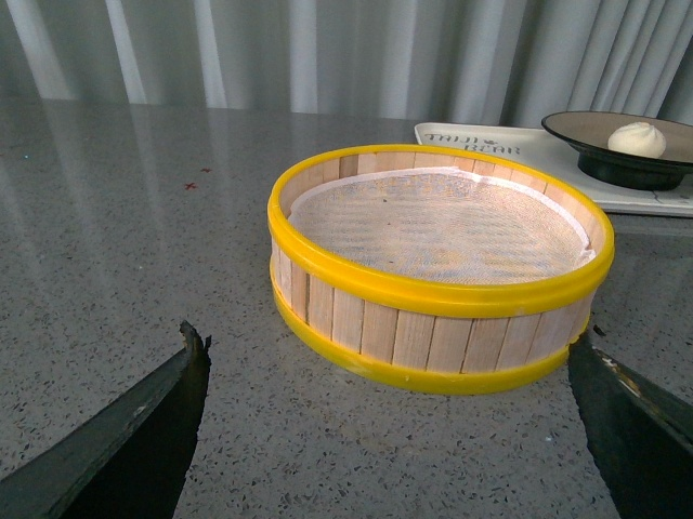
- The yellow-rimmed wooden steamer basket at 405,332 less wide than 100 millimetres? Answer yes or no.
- No
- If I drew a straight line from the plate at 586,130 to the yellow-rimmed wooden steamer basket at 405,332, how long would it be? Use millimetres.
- 481 millimetres
